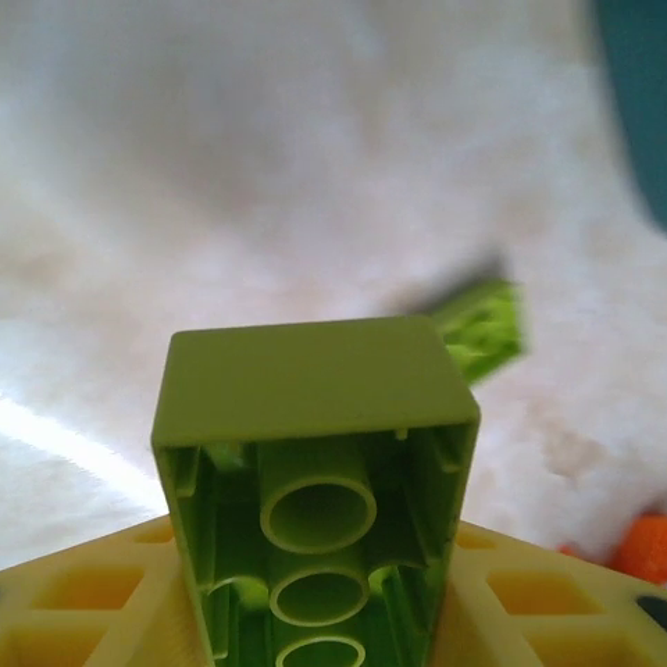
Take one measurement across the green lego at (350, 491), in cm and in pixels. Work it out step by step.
True size: about 3.2 cm
Opposite edges: (164, 491), (463, 491)
Apparent size = 463 - 164 = 299 px
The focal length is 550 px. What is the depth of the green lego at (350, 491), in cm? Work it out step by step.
Distance = focal length * true size / apparent size = 550 * 3.2 / 299 = 5.9 cm
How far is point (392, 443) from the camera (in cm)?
7.1
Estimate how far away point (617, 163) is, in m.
0.20
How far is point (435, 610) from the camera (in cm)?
7.1
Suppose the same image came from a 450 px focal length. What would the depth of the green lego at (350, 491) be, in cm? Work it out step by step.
Distance = focal length * true size / apparent size = 450 * 3.2 / 299 = 4.8 cm
